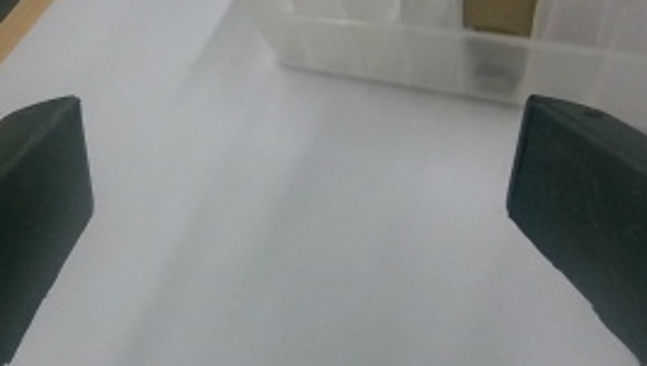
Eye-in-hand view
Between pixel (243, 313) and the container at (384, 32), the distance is 13.4 cm.
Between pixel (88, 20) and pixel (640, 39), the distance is 33.5 cm.
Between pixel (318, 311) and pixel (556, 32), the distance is 17.9 cm.
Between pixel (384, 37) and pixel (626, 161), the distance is 15.6 cm.
